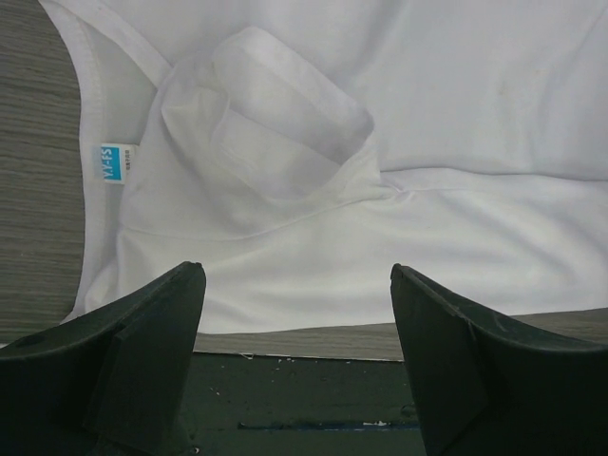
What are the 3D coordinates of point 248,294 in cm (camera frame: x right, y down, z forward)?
(-4.0, 4.5, 26.2)

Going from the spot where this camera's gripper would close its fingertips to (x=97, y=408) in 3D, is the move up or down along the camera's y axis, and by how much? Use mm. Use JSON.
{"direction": "down", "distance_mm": 17}

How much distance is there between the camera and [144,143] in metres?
0.22

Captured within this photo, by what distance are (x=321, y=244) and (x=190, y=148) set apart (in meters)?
0.11

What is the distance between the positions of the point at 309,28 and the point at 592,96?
224mm

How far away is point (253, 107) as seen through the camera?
0.774ft

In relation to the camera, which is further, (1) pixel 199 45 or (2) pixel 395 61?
(2) pixel 395 61

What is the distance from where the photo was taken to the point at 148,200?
0.23m

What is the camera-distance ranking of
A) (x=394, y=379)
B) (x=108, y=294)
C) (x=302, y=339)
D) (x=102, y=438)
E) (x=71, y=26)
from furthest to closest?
(x=394, y=379), (x=302, y=339), (x=108, y=294), (x=71, y=26), (x=102, y=438)

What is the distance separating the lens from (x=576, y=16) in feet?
0.87

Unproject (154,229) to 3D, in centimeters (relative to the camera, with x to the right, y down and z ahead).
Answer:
(-9.6, 0.0, 23.6)

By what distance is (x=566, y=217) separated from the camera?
30.2cm

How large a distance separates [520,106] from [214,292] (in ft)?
0.85

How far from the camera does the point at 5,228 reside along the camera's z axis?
22.4cm

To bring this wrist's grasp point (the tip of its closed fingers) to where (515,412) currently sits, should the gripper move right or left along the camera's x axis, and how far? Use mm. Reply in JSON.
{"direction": "right", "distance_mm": 41}

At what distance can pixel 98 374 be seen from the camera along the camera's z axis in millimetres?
73

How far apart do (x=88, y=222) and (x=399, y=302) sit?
19.7cm

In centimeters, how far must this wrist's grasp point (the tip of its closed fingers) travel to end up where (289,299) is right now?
12.5

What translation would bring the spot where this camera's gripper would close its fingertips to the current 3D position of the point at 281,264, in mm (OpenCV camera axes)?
(-13, 6, 114)

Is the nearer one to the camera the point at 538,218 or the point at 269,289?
the point at 269,289

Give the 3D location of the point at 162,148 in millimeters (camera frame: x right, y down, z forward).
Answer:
(-87, -50, 227)

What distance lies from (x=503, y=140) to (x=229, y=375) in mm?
270

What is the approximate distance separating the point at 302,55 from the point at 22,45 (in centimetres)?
15.8

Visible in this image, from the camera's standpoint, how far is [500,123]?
10.72 inches

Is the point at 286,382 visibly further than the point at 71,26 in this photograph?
Yes

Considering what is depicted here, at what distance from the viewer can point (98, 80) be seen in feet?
0.70

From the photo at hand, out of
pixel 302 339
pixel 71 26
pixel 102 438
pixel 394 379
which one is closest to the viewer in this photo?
pixel 102 438
